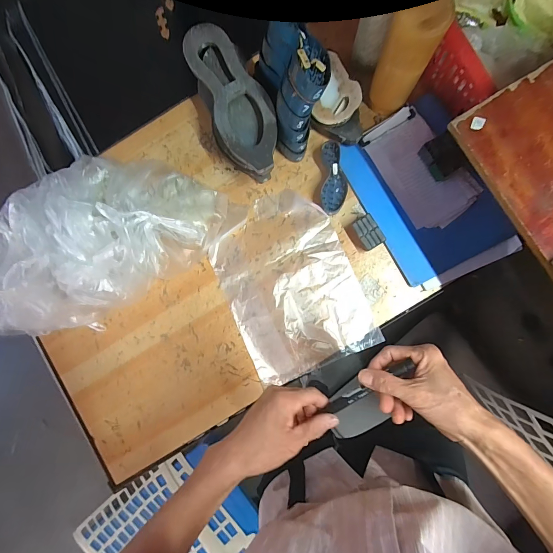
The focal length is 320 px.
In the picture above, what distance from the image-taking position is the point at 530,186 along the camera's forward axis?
1.323ft

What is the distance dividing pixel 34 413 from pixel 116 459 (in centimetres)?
212.4

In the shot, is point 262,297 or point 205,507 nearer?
point 205,507

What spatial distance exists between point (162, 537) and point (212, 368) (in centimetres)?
31.7

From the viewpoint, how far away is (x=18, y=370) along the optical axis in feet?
6.703

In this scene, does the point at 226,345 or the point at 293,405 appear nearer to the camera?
the point at 293,405

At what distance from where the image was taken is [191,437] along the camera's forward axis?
24.67 inches

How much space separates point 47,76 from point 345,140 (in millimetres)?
1216

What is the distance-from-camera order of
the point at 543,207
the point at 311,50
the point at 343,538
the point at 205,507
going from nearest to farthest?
the point at 343,538, the point at 205,507, the point at 543,207, the point at 311,50

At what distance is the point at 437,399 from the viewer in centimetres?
33.1

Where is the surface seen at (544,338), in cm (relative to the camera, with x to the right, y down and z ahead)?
(105.5, 24.5, 124.6)

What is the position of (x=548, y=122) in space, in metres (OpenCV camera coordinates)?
(0.352, -0.199, 0.410)

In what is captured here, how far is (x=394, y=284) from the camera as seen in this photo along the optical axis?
2.031 ft

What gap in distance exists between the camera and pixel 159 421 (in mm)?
636

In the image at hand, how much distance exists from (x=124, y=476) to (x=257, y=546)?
18.52 inches

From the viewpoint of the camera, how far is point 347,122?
1.972 feet

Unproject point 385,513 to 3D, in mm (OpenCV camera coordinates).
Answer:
(103, 225, 300)

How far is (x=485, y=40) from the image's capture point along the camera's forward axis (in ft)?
1.789

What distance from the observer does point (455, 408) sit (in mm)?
325

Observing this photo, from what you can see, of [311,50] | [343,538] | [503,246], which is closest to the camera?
[343,538]

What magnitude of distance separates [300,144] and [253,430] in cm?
48.0

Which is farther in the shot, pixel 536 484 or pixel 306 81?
pixel 306 81

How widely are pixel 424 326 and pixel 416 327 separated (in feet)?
0.097
